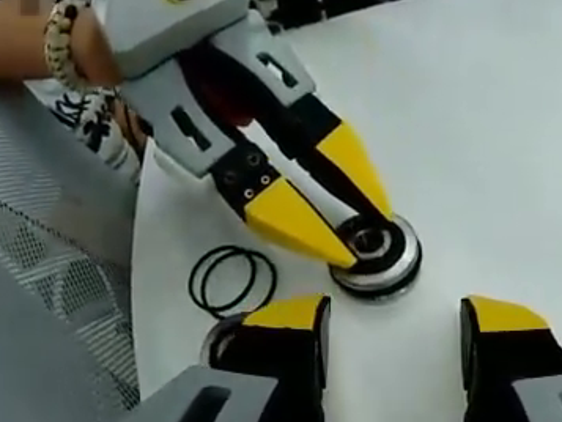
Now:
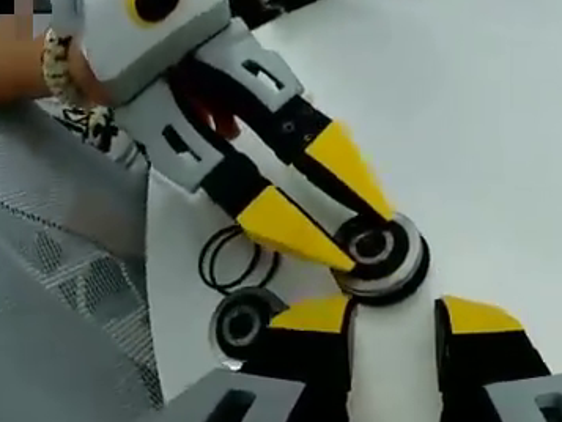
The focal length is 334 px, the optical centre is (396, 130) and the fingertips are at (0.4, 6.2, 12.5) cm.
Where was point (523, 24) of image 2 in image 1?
[530, 58]
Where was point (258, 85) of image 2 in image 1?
[272, 79]
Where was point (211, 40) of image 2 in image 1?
[228, 28]
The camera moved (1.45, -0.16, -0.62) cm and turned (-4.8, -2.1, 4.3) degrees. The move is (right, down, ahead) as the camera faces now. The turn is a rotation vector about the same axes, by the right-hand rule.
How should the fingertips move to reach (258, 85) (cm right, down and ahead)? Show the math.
In image 1: (272, 79)
Lens distortion: too large to triangulate
Depth ≈ 14.0 cm
Right of the camera ≈ -6.2 cm
Down from the camera ≈ -2.0 cm
Offset = (right, down, depth) - fingertips = (-6.2, -2.0, 14.0) - (0.4, 6.2, 12.5) = (-6.6, -8.2, 1.5) cm
Between the fingers? no
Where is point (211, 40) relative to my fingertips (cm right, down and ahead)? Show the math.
In image 1: (228, 28)
Lens distortion: too large to triangulate
Depth ≈ 13.8 cm
Right of the camera ≈ -8.8 cm
Down from the camera ≈ -4.3 cm
Offset = (right, down, depth) - fingertips = (-8.8, -4.3, 13.8) - (0.4, 6.2, 12.5) = (-9.2, -10.5, 1.3) cm
Between the fingers? no
